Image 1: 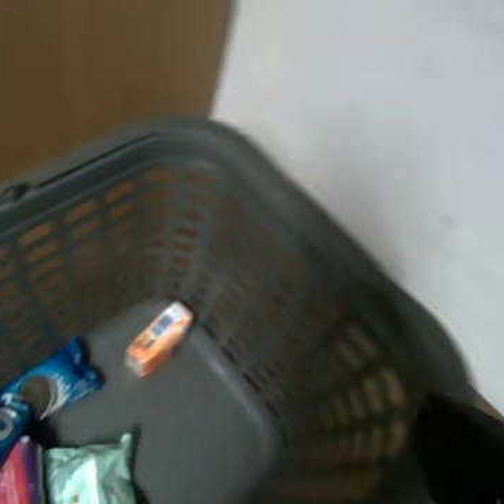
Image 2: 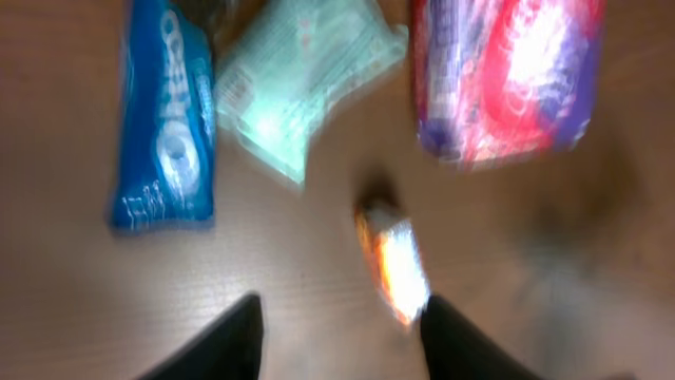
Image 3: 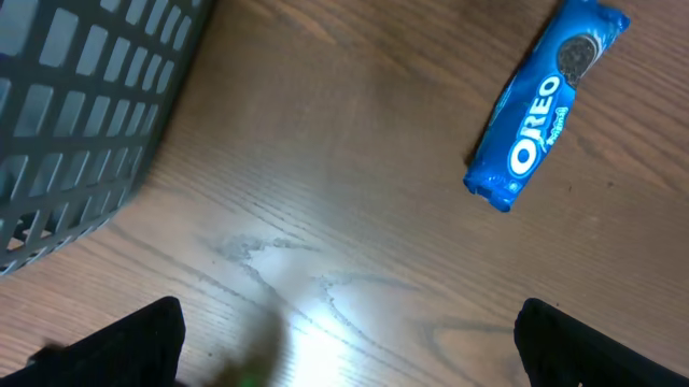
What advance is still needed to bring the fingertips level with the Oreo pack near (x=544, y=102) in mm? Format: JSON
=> {"answer_mm": 223}
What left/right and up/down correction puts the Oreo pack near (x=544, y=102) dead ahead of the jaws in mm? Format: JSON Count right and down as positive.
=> {"right_mm": 165, "down_mm": -14}
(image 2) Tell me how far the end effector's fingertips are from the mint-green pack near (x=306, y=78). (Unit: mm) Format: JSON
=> {"answer_mm": 148}
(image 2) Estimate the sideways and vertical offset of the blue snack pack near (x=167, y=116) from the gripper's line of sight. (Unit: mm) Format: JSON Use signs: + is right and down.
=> {"right_mm": -96, "down_mm": -26}
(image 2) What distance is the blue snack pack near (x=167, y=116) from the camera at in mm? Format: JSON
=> {"answer_mm": 190}
